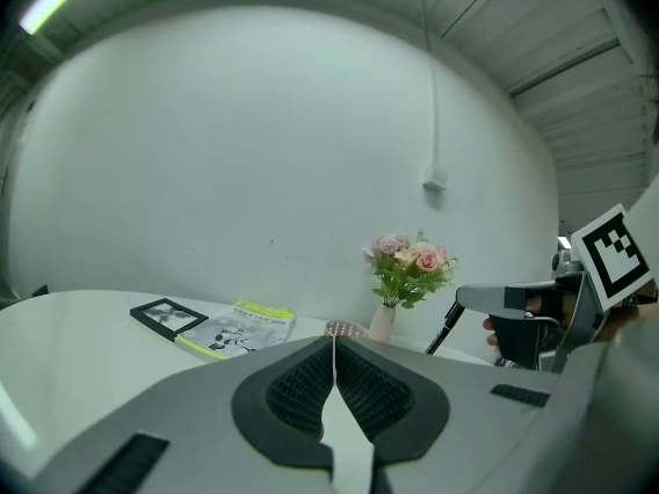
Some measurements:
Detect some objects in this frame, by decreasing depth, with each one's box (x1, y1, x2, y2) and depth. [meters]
white wall socket: [422, 162, 448, 191]; 0.579 m
pink vase: [369, 305, 396, 343]; 0.425 m
magazine: [175, 302, 296, 359]; 0.381 m
pink flower bouquet: [363, 232, 457, 308]; 0.372 m
white perforated round object: [325, 320, 368, 337]; 0.351 m

